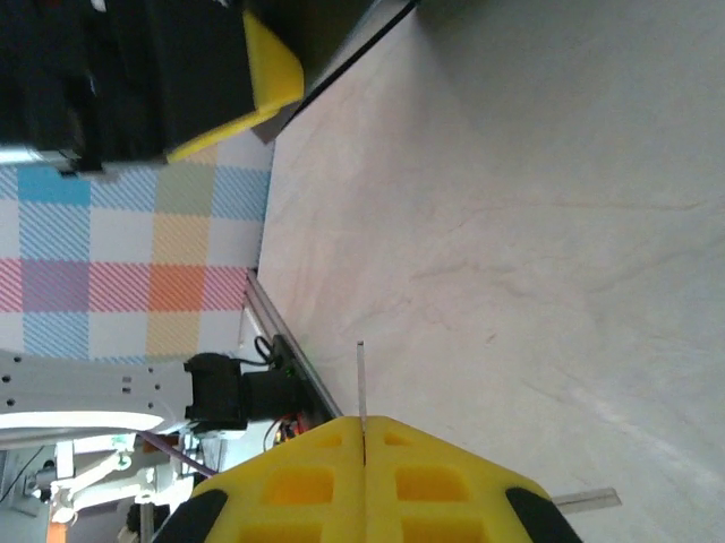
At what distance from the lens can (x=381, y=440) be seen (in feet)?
0.259

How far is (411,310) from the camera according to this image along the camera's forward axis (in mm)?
344

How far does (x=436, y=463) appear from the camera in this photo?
0.071 meters

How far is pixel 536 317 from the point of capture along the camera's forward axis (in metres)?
0.241

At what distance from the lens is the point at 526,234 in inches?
9.80

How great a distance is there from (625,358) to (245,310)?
683 millimetres

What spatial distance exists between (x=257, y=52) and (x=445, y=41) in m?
0.197

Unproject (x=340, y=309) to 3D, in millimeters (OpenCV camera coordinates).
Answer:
(-17, 37, 457)

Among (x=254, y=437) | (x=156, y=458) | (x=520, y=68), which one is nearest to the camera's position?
(x=520, y=68)

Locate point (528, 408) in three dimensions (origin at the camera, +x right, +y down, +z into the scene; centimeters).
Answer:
(9.4, 7.5, 24.3)

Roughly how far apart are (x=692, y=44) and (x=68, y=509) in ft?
4.926

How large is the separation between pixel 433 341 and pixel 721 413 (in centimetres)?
17.5

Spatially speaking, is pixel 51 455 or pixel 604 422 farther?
pixel 51 455

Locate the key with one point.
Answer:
(360, 379)

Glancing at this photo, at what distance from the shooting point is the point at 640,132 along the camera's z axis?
19.4cm

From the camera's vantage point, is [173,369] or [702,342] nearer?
[702,342]

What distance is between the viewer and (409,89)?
357 mm

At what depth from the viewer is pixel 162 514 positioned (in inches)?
125.69
